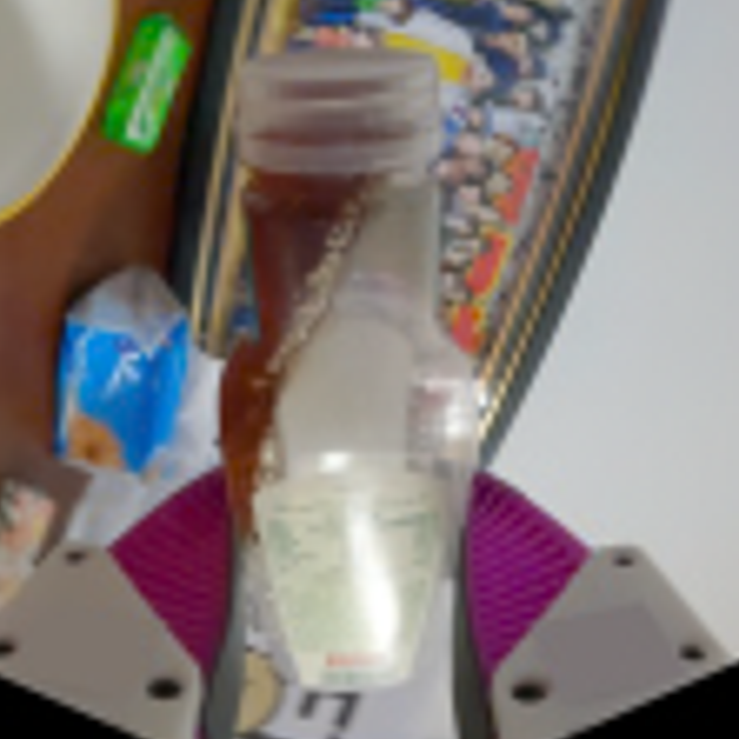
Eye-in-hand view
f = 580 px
Report the point-to-point distance between pixel (56, 316) and pixel (482, 89).
Options: 0.35 metres | 0.22 metres
0.35 metres
Report the point-to-point distance between pixel (555, 63) and the framed tray at (462, 49).
Options: 0.04 metres | 0.05 metres | 0.08 metres | 0.11 metres
0.08 metres
Report the point-to-point distance between pixel (216, 236) and pixel (522, 442).
Options: 0.40 metres | 0.65 metres
0.40 metres
Report the point-to-point distance between pixel (702, 116) and pixel (223, 216).
Options: 0.20 metres | 2.05 metres | 0.44 metres | 0.95 metres
0.44 metres
Tell me which of pixel (522, 442) and the framed tray at (462, 49) is more distant from the lens.
Options: pixel (522, 442) | the framed tray at (462, 49)
pixel (522, 442)
which one closer to camera, pixel (702, 116) or pixel (56, 316)?
Options: pixel (702, 116) | pixel (56, 316)
pixel (56, 316)
Compute the depth of pixel (482, 89) in camera coordinates.
Options: 0.88 metres | 0.40 metres
0.40 metres
What's the distance from my viewpoint to pixel (223, 216)?
Options: 0.12 metres | 0.46 metres | 0.19 metres | 0.30 metres
0.46 metres
